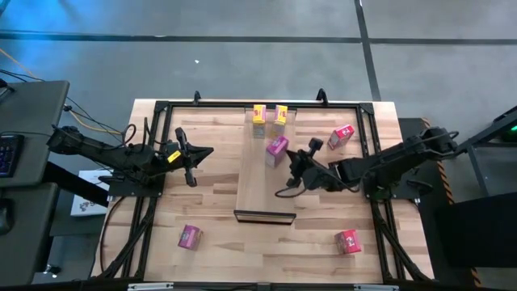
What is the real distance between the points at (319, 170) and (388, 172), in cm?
33.6
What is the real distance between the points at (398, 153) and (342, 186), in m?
0.17
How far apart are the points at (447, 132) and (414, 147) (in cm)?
11.0
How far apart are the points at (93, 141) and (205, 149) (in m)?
0.33
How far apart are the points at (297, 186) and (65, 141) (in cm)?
71.8
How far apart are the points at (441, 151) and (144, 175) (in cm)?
92.2
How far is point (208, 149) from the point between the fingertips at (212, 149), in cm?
1.5
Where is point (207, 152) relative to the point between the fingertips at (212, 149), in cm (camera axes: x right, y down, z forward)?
-1.5, 1.0, -1.1
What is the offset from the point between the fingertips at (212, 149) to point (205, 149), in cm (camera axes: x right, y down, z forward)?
-2.0, 0.0, -0.8
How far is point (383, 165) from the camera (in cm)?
69.3
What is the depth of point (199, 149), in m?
0.77
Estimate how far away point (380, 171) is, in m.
0.90
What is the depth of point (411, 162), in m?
0.79
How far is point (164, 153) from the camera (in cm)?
75.5
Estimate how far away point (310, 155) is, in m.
0.83
